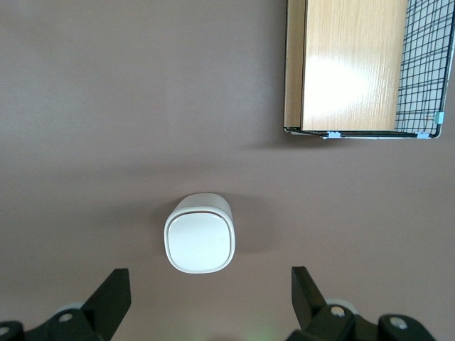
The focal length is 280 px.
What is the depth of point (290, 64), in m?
0.568
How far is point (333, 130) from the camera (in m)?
0.465
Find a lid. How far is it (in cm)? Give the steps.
Location: (200, 245)
Edges: (166, 244), (232, 240)
Size in the image = √((232 - 166)² + (244 - 240)²) = 66 px
Real size ≈ 12.6 cm
Depth = focal length · real size / size in the image = 280 · 12.6 / 66 = 53.5 cm
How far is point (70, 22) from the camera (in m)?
0.568
